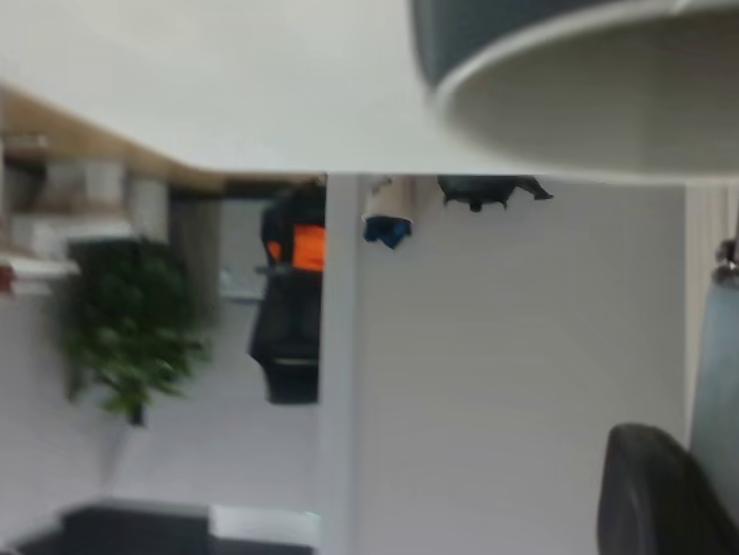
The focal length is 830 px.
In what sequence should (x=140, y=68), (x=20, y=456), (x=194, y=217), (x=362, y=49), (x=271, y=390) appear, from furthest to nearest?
1. (x=194, y=217)
2. (x=20, y=456)
3. (x=271, y=390)
4. (x=140, y=68)
5. (x=362, y=49)

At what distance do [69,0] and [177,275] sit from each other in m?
4.614

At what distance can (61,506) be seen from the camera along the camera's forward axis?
183.45 inches

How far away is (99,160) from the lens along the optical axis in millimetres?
4456

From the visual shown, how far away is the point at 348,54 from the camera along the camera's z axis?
1.147 feet

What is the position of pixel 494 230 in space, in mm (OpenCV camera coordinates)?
(226, -85, 1498)

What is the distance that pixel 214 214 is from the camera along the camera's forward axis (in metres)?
4.742

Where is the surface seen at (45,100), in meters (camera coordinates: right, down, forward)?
(-0.181, -0.099, 0.472)

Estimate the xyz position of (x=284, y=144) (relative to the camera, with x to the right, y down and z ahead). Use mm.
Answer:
(-55, -87, 542)

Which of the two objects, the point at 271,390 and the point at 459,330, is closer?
the point at 459,330

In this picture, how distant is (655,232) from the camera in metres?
1.387

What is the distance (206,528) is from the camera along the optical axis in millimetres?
4670

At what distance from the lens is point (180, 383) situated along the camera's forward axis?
478.9cm

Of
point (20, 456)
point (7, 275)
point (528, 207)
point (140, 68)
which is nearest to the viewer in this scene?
point (140, 68)

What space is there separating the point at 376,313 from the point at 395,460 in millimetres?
283

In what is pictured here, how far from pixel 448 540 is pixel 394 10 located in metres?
1.365

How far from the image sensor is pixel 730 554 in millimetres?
89

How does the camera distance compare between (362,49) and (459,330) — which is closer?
(362,49)

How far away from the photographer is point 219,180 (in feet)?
15.645

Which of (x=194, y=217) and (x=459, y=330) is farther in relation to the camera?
(x=194, y=217)

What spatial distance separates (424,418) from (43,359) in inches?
136.25

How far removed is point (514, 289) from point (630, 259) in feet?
0.666

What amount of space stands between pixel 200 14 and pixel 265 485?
4429 mm
